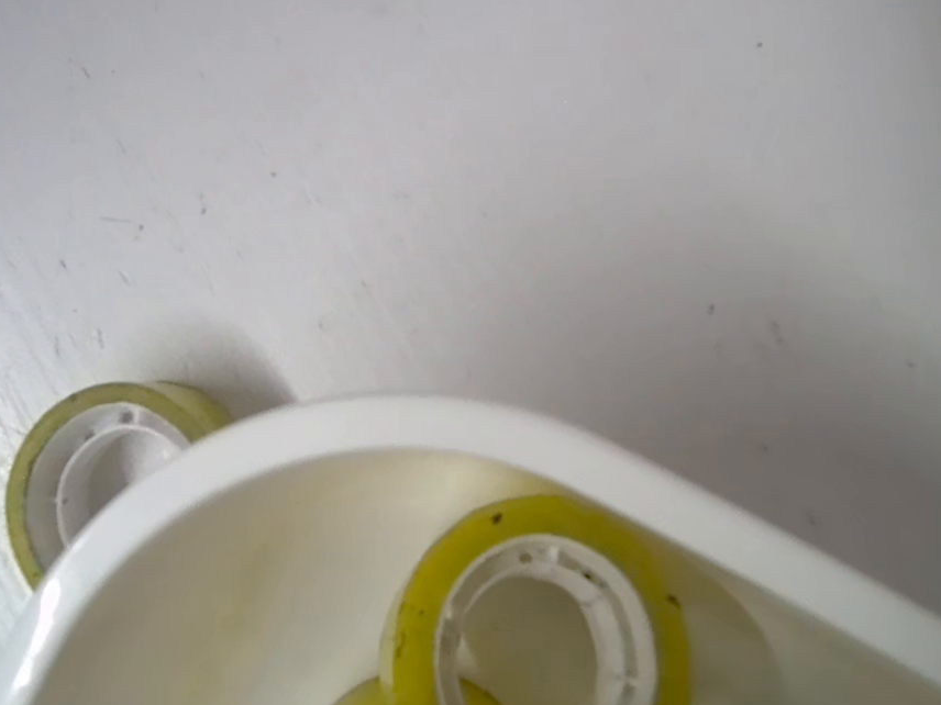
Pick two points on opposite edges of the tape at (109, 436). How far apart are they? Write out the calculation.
Physical size ≈ 3.8 cm
Opposite edges: (7, 526), (175, 385)
Apparent size = sqrt((175 - 7)^2 + (526 - 385)^2) = 219 px
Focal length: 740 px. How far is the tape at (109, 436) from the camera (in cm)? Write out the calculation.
Depth = focal length * physical size / apparent size = 740 * 3.8 / 219 = 12.8 cm
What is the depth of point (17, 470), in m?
0.13
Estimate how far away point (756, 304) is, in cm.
14.1
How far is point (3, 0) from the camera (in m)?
0.15
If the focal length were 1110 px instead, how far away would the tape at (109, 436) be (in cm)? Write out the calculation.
Depth = focal length * physical size / apparent size = 1110 * 3.8 / 219 = 19.3 cm
